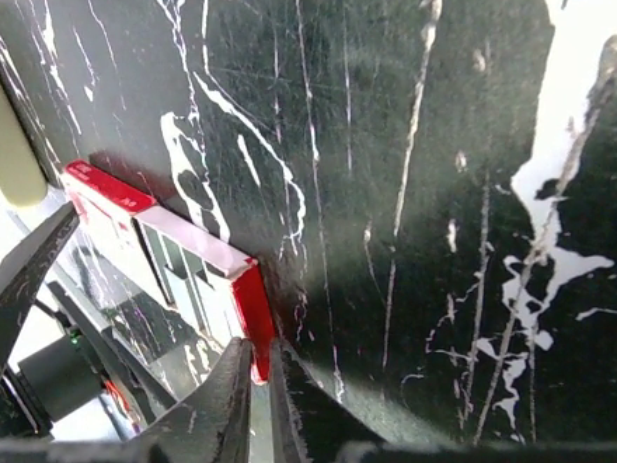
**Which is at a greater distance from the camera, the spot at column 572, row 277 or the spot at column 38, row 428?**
The spot at column 38, row 428

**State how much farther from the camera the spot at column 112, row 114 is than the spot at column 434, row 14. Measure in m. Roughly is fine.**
0.10 meters

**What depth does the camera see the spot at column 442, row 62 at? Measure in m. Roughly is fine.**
0.07 meters

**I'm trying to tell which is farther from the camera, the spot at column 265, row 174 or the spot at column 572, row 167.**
The spot at column 265, row 174

